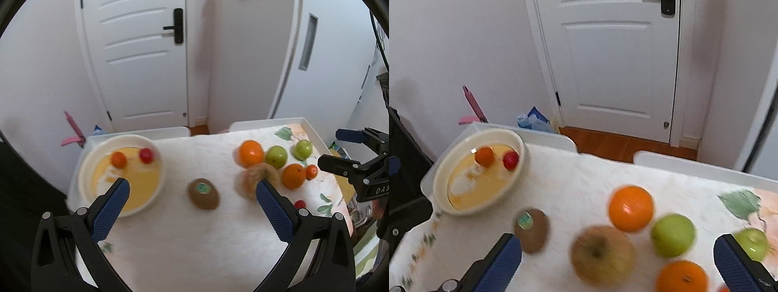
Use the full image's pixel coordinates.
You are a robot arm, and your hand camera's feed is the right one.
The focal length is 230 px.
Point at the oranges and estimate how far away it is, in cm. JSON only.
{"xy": [631, 207], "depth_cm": 26.5}
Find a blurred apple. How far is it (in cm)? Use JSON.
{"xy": [602, 255], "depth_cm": 21.5}
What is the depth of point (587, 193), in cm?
33.2
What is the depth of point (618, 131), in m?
1.499
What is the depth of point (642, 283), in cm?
24.4
